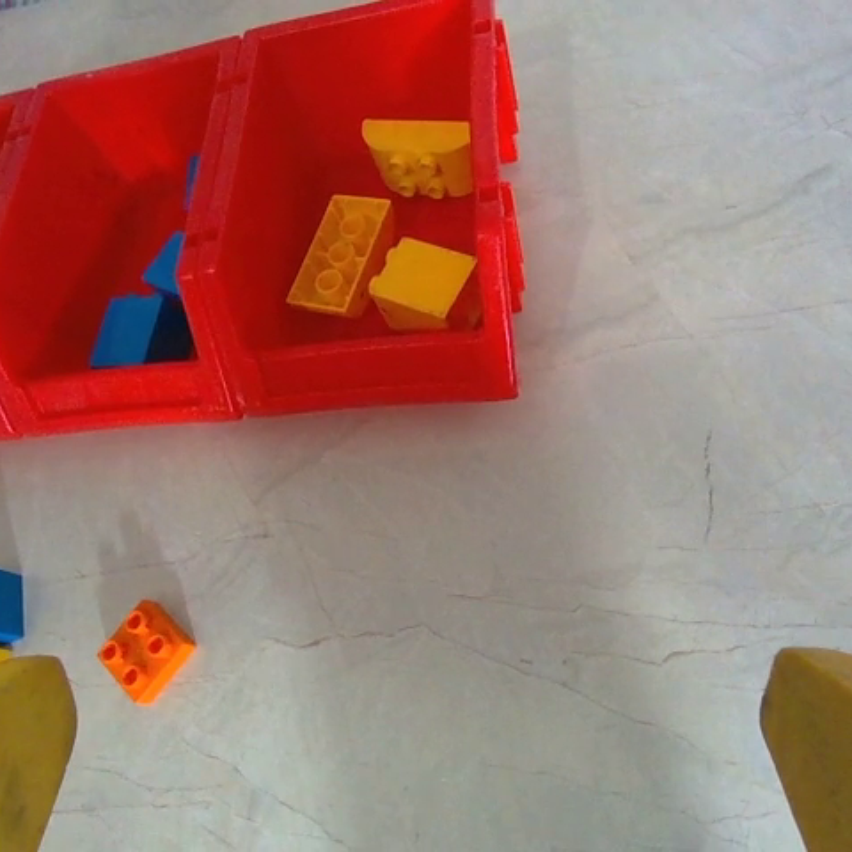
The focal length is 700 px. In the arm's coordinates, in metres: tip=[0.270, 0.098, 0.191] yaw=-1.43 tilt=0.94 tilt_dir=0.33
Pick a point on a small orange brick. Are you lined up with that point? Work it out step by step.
Small orange brick: at (144, 650)
Spot straight below the gripper: (542, 738)
Offset right in the image ≈ -0.163 m
Offset up in the image ≈ 0.037 m
Image right, in the arm's axes = (cos(yaw), sin(yaw)) = (cos(-1.43), sin(-1.43)) = (0.140, -0.990)
Image up, in the arm's axes = (-sin(yaw), cos(yaw)) = (0.990, 0.140)
Move = offset right × image right + offset up × image up = -0.163 × (0.140, -0.990) + 0.037 × (0.990, 0.140) = (0.014, 0.167) m
New position = tip + move = (0.270, 0.098) + (0.014, 0.167) = (0.284, 0.265) m
Length of the move = √(0.014² + 0.167²) = 0.168 m
Lined up (within 0.02 m)? 0.168 ≥ 0.02, so no
